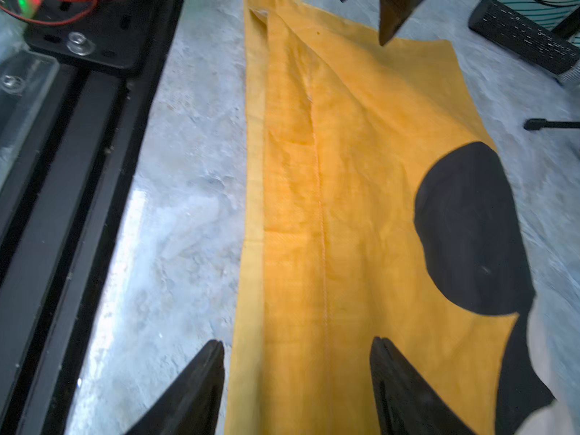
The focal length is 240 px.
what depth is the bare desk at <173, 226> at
The range from the camera to the bare desk at <173, 226> is 171mm.
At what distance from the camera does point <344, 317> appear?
The z-distance from the camera to point <344, 317> is 168mm.
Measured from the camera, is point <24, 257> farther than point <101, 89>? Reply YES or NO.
NO.
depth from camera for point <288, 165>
Along the camera's viewing axis, point <288, 165> is 192mm out.
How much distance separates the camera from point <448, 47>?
The distance from the camera to point <448, 47> comes out to 322mm.
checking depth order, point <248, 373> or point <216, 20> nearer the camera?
Of the two, point <248, 373> and point <216, 20>, the one nearest the camera is point <248, 373>.
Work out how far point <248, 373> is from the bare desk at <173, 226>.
The distance from point <248, 373> to the bare desk at <173, 226> is 104mm.
